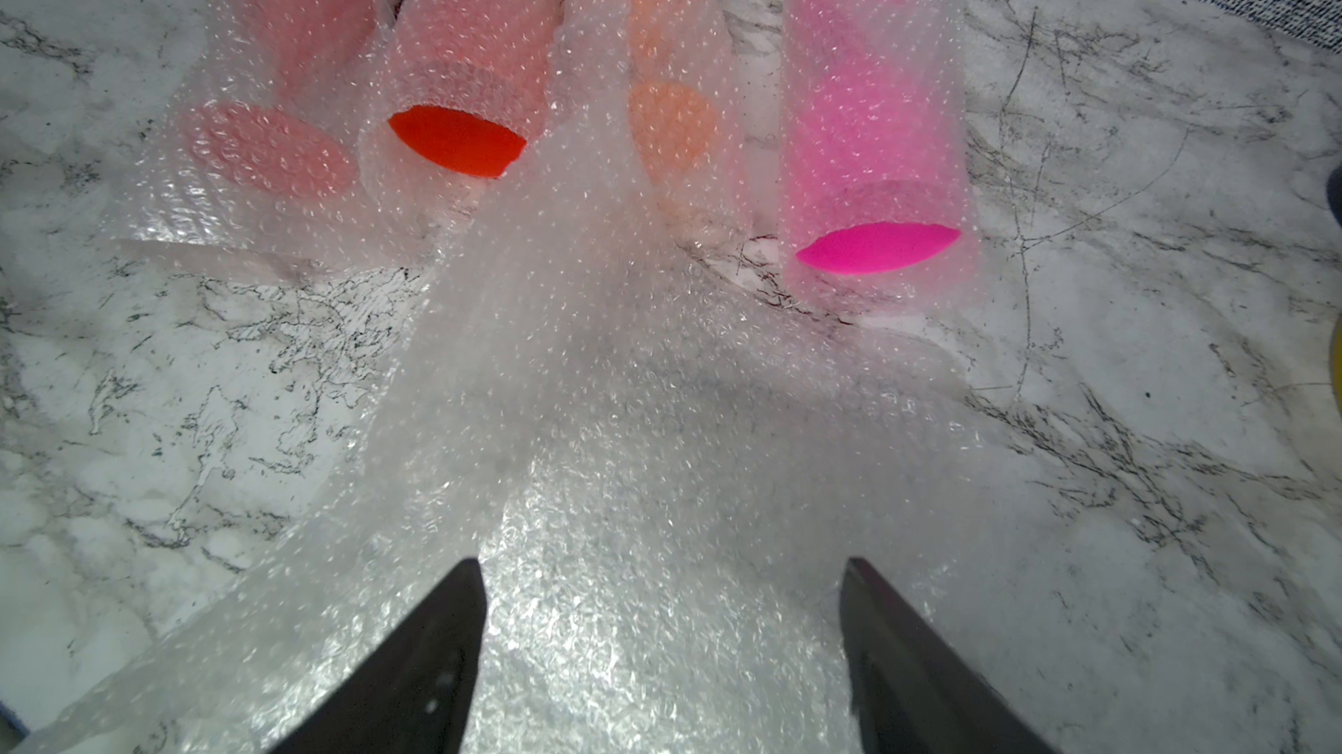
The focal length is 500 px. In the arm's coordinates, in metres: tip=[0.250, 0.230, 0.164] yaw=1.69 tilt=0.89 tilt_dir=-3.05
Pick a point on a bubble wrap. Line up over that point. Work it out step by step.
Bubble wrap: at (873, 205)
Where the gripper would land: (656, 568)
Gap right in the picture ≈ 0.096 m
Gap up in the picture ≈ 0.142 m
Picture right, in the arm's axes = (cos(yaw), sin(yaw)) = (cos(1.69), sin(1.69)) = (-0.119, 0.993)
Picture up, in the arm's axes = (-sin(yaw), cos(yaw)) = (-0.993, -0.119)
Move = gap right · picture right + gap up · picture up = 0.096 · (-0.119, 0.993) + 0.142 · (-0.993, -0.119) = (-0.152, 0.078) m
Target = tip + move = (0.250, 0.230) + (-0.152, 0.078) = (0.098, 0.308) m
Distance to move = √((-0.152)² + 0.078²) = 0.171 m
Lined up before moving (within 0.02 m)? 0.171 ≥ 0.02, so no
